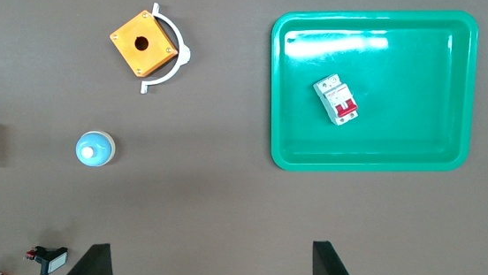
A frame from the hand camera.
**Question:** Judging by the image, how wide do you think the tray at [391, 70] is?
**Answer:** Around 33 cm across.

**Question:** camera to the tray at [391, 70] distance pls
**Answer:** 58 cm.

